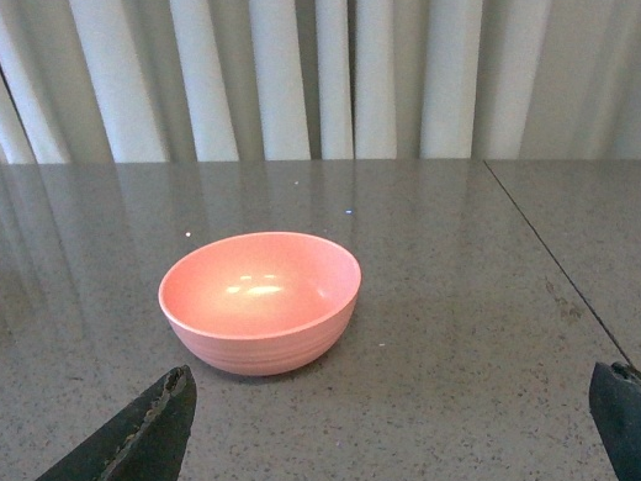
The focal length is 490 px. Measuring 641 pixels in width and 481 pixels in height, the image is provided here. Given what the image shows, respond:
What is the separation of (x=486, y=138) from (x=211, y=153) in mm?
410

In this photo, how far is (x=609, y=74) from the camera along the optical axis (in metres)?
0.687

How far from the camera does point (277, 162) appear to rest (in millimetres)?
717

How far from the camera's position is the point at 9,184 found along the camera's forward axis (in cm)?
67.5

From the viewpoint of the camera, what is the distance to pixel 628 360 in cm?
32.5

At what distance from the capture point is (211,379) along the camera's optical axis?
327 mm

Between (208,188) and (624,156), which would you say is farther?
(624,156)

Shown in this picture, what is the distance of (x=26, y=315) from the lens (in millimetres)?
400

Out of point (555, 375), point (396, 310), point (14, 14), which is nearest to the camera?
point (555, 375)

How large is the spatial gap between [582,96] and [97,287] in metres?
0.685

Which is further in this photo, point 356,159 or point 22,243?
point 356,159

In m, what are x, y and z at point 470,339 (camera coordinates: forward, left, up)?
(0.351, -0.109, -0.073)

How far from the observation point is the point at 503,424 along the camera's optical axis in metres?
0.279

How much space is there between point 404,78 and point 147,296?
477mm

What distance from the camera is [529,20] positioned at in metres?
0.639

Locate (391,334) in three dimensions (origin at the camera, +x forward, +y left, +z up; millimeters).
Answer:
(360, -53, -70)

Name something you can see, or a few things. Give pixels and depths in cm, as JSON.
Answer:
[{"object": "bowl", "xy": [260, 299], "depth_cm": 39.0}]

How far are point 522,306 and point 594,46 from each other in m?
0.484
